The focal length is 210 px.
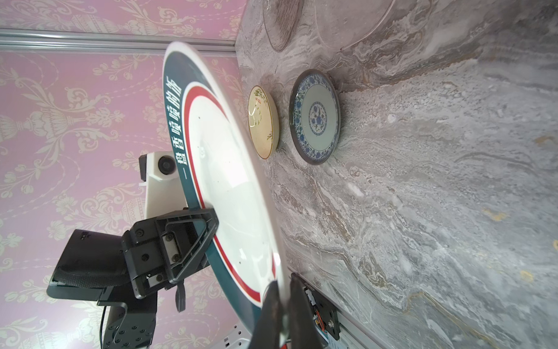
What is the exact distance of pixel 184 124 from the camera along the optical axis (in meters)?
0.175

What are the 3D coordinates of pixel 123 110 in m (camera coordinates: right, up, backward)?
(-0.484, 0.188, -0.655)

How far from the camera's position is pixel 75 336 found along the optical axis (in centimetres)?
60.1

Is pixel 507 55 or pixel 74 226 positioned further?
pixel 74 226

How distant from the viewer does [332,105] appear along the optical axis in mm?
321

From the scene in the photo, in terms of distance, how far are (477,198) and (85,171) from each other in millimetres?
860

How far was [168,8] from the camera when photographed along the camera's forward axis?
1.890 feet

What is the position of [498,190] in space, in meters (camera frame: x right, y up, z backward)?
(0.181, -0.012, -0.167)

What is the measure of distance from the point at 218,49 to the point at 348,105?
645 millimetres

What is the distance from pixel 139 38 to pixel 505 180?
2.909ft

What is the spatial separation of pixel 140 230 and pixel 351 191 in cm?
28.0

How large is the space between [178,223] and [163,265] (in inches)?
1.67

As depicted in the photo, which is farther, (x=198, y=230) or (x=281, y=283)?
(x=198, y=230)

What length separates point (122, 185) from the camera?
0.649 m

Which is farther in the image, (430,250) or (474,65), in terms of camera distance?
(430,250)

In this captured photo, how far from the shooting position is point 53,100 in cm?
59.3

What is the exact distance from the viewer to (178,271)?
207 millimetres

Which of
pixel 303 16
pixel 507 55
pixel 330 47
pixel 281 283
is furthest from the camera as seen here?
pixel 303 16

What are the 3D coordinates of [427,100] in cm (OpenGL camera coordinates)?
(14.8, 6.9, -20.3)

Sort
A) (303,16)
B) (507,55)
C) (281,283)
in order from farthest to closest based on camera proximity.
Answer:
(303,16), (507,55), (281,283)

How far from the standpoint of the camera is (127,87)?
0.661m

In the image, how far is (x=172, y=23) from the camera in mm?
631
